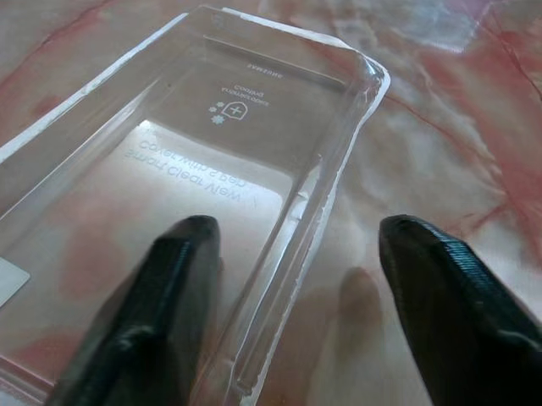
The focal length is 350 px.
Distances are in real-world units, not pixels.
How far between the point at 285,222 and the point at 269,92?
0.074 meters

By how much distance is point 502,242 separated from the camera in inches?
5.10

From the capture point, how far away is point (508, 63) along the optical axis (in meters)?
0.204

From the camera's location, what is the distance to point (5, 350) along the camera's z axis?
0.307ft

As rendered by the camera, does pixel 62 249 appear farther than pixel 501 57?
No

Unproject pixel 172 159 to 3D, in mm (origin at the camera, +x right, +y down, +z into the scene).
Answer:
(-42, -16, 138)

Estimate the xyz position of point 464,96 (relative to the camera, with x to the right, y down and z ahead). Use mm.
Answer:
(99, -54, 181)

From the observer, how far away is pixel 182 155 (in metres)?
0.140

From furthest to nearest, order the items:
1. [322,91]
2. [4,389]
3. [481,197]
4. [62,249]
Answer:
[322,91] > [481,197] > [62,249] > [4,389]

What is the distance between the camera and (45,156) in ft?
0.436

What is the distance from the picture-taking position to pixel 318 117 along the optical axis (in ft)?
0.525

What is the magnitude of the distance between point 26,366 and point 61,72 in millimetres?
135

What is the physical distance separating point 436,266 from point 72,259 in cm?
10.7

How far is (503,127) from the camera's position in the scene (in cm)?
16.9

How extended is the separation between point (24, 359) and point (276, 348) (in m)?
0.069

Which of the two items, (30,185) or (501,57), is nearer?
(30,185)

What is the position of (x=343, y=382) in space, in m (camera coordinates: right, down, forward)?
(0.019, 0.051, 0.096)

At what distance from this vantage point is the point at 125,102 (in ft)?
0.509

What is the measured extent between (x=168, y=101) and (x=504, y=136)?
0.523 feet

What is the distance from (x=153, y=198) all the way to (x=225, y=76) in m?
0.079

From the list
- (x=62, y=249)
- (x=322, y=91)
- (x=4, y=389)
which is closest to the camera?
(x=4, y=389)

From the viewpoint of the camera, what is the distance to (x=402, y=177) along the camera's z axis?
0.472 feet

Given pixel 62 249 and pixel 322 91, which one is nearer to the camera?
pixel 62 249
